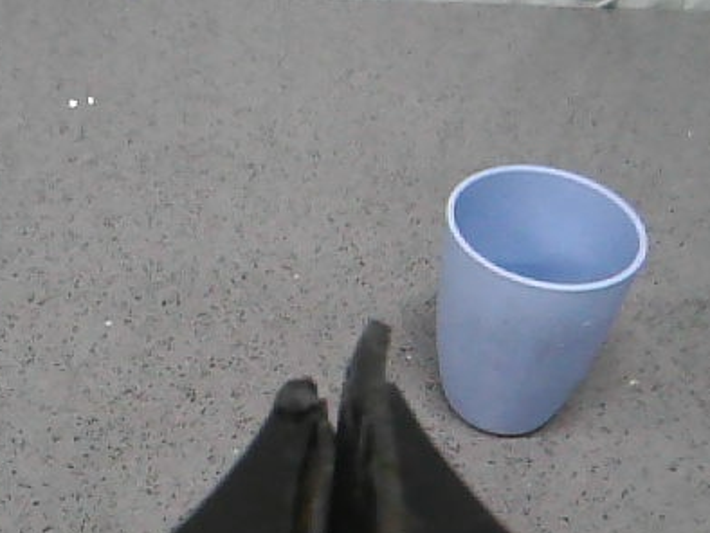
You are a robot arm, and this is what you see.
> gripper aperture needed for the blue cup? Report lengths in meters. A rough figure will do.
0.07 meters or so.
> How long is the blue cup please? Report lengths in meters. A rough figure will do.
Roughly 0.12 meters at its longest.
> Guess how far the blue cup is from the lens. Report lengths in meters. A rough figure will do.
The camera is 0.40 meters from the blue cup.
